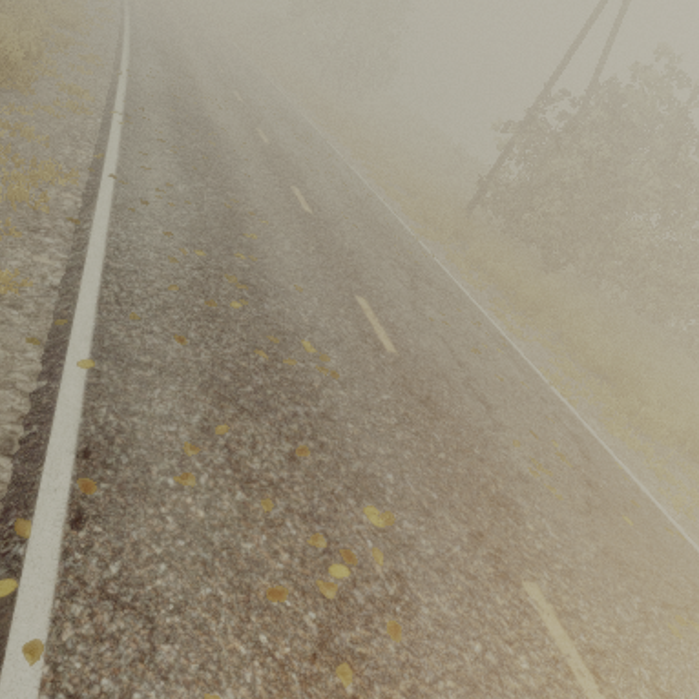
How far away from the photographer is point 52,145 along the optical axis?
9015 millimetres

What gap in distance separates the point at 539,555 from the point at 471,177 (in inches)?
1091

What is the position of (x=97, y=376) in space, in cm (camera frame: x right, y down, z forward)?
(-202, 22, 470)

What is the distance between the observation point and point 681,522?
26.0 ft

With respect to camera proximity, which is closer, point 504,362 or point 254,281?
point 254,281

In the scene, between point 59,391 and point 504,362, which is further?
point 504,362

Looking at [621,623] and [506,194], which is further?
[506,194]

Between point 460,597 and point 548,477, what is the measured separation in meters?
2.79

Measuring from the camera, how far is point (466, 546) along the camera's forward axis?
4832mm

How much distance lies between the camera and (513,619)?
4.34 metres

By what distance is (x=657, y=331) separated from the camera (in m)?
19.2

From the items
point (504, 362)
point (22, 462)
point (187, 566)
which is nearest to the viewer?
point (187, 566)

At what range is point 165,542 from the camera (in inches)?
142

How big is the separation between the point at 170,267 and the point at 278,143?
34.3 feet

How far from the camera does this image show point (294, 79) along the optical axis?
34.7 m

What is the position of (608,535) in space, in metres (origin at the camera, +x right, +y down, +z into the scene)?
(2.77, 1.99, 6.17)

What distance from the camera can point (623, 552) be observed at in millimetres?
6017

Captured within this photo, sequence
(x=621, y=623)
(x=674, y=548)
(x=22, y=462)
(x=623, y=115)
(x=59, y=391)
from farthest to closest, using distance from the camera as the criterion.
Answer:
(x=623, y=115)
(x=674, y=548)
(x=621, y=623)
(x=59, y=391)
(x=22, y=462)

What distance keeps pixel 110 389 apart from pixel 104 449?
699mm

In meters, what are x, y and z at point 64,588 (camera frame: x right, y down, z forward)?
(-1.53, 1.28, 3.13)

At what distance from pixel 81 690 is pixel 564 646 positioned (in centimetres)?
336

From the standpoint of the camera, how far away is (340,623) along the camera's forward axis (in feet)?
12.0

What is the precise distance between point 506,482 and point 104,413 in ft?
13.0
